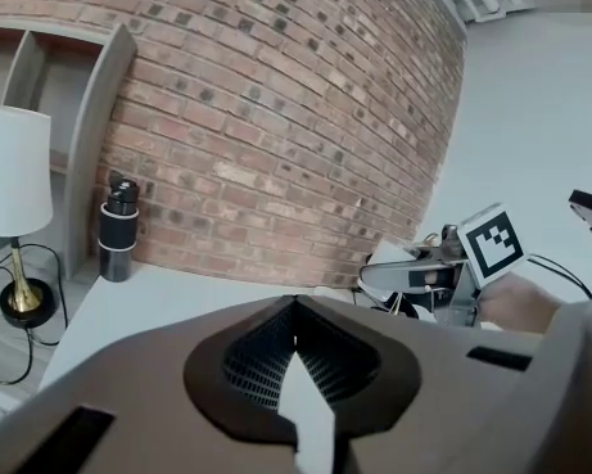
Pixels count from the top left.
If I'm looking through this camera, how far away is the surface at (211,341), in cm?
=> roughly 6.9 cm
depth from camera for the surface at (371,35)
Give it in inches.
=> roughly 18.0 in
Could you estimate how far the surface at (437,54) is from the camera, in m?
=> roughly 0.597 m
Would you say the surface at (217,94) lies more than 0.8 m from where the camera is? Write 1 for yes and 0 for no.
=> 0
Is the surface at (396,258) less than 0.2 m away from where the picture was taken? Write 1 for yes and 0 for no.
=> 0
